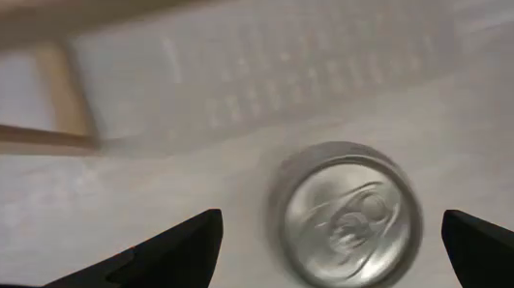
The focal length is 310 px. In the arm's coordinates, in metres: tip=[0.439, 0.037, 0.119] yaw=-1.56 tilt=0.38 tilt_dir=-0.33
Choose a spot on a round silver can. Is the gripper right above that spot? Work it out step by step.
Round silver can: at (346, 219)
Spot straight below the gripper: (294, 195)
Gap right in the image ≈ 0.038 m
Gap up in the image ≈ -0.018 m
Image right, in the arm's axes = (cos(yaw), sin(yaw)) = (cos(-1.56), sin(-1.56)) = (0.011, -1.000)
Image up, in the arm's axes = (-sin(yaw), cos(yaw)) = (1.000, 0.011)
Move = gap right × image right + gap up × image up = 0.038 × (0.011, -1.000) + (-0.018) × (1.000, 0.011) = (-0.018, -0.038) m
Goal = tip + move = (0.439, 0.037) + (-0.018, -0.038) = (0.421, -0.001) m
Distance to move = √((-0.018)² + (-0.038)²) = 0.042 m
Lined up (within 0.02 m)? 0.042 ≥ 0.02, so no
